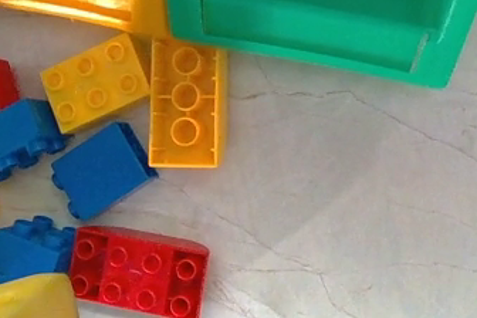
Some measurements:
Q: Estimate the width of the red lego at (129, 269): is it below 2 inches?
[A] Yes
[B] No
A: A
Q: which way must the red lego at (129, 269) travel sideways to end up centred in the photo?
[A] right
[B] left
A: A
